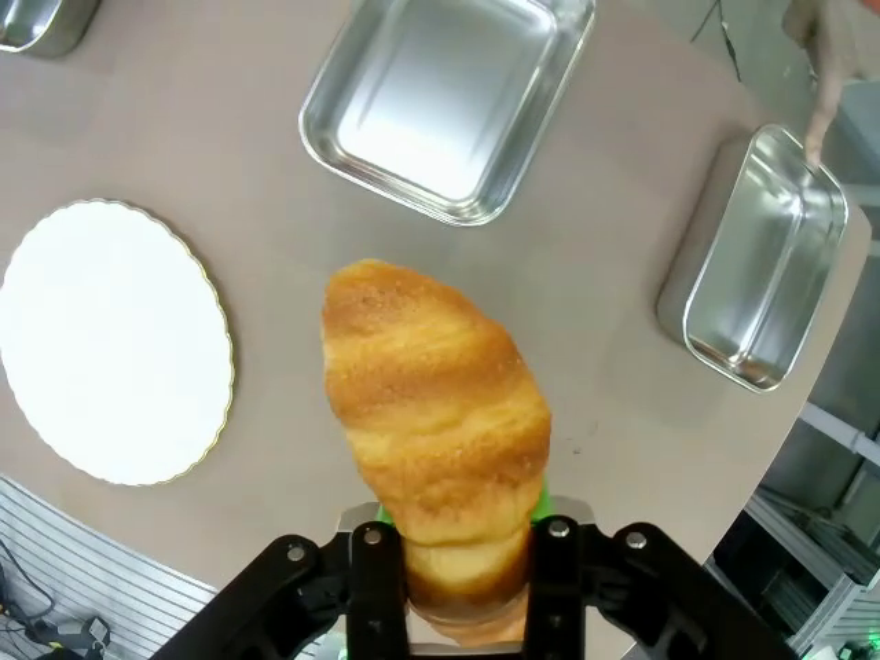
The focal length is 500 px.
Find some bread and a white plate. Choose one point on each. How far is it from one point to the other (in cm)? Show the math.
Bread: pixel (437, 404), depth ≈ 10.1 cm
White plate: pixel (117, 347), depth ≈ 31.5 cm
Offset in the image plane ≈ 24.0 cm
Depth offset = 31.5 - 10.1 = 21.4 cm
Total distance = √(offset in the image plane² + depth offset²) = √(24.0² + 21.4²) = 32.2 cm
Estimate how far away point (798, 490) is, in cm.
141.5
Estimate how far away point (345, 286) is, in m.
0.11
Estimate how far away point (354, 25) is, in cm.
23.6
